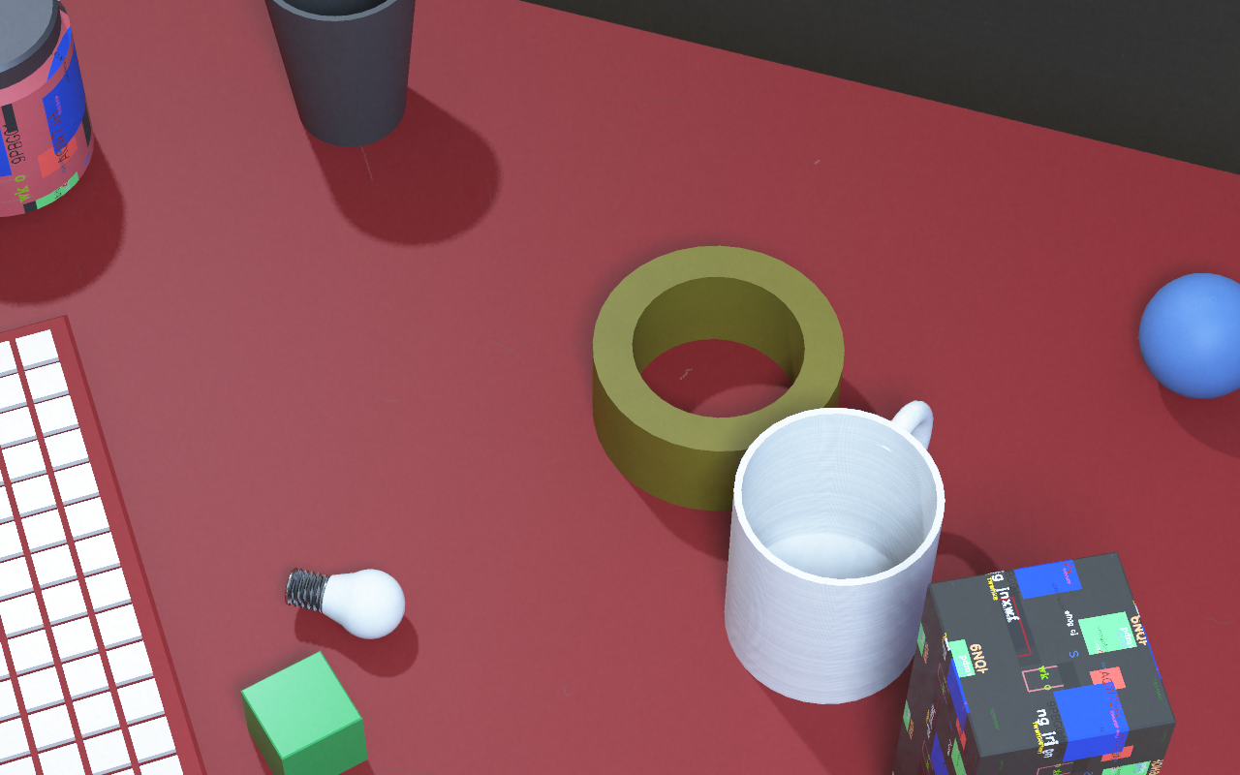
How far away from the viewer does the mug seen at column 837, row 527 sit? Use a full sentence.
From the lens, the mug seen at column 837, row 527 is about 130 cm away.
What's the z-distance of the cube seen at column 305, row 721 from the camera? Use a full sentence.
The z-distance from the camera to the cube seen at column 305, row 721 is 121 cm.
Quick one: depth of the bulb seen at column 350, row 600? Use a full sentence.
The bulb seen at column 350, row 600 appears at a camera distance of 126 cm.
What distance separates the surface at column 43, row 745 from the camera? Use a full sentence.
The depth of the surface at column 43, row 745 is 123 cm.
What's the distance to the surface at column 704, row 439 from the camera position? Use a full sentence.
The depth at the surface at column 704, row 439 is 128 cm.
